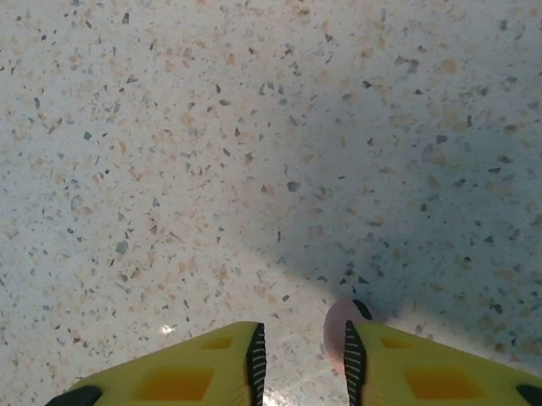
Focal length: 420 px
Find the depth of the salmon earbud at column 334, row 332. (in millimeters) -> In camera coordinates, the salmon earbud at column 334, row 332 has a depth of 108 mm.
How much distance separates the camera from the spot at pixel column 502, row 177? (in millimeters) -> In camera coordinates, the spot at pixel column 502, row 177 has a depth of 96 mm.
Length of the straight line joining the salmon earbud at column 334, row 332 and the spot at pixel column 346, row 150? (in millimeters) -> In the real scene, the salmon earbud at column 334, row 332 and the spot at pixel column 346, row 150 are separated by 47 mm, point to point.
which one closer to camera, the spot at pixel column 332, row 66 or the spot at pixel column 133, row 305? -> Between the spot at pixel column 332, row 66 and the spot at pixel column 133, row 305, the one more in the foreground is the spot at pixel column 332, row 66.
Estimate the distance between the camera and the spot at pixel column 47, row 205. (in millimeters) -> By my estimate, the spot at pixel column 47, row 205 is 153 mm from the camera.
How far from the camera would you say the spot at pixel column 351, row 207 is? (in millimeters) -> The estimated depth of the spot at pixel column 351, row 207 from the camera is 111 mm.
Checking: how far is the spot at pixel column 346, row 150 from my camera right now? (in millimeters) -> The camera sees the spot at pixel column 346, row 150 at a depth of 110 mm.
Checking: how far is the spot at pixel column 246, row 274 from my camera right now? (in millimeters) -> The distance between the lens and the spot at pixel column 246, row 274 is 124 mm.
